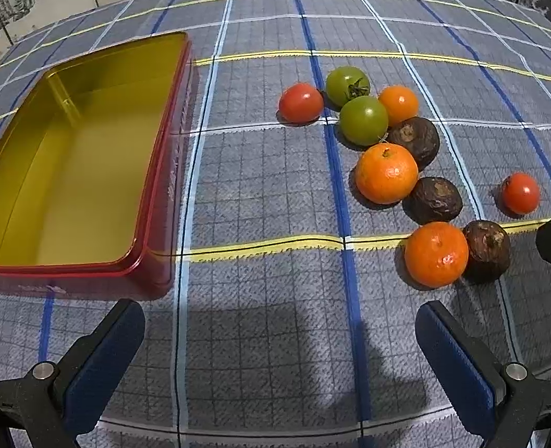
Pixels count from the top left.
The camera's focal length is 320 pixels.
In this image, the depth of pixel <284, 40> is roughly 13 in.
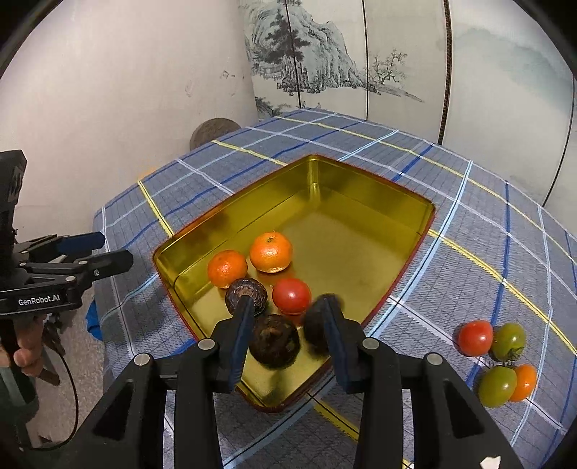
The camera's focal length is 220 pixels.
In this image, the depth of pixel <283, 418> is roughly 5 in.
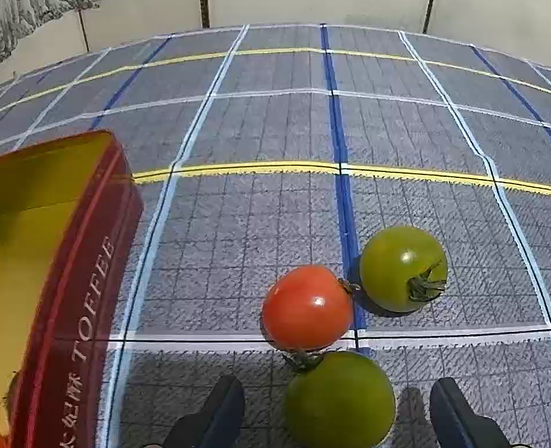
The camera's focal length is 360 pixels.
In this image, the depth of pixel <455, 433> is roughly 3 in.
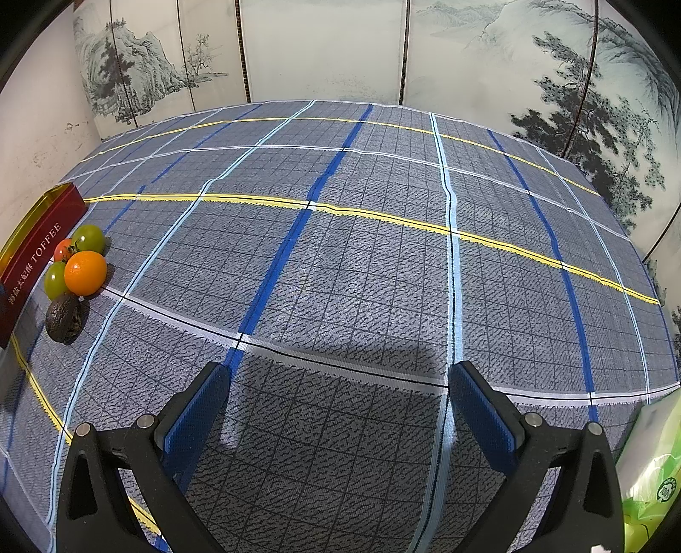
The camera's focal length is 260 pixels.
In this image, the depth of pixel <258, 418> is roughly 4 in.
